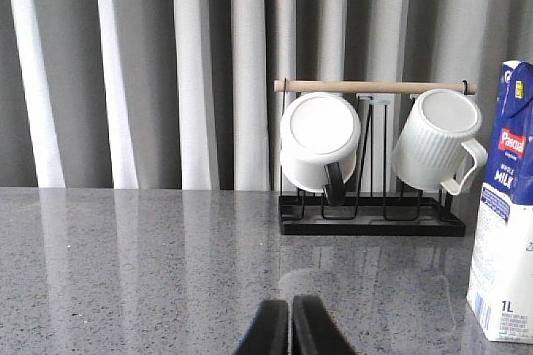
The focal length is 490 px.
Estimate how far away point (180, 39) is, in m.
0.720
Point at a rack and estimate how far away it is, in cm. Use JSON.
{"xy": [400, 213], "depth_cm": 66.5}
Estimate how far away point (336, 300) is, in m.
0.433
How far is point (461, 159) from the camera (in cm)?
56.5
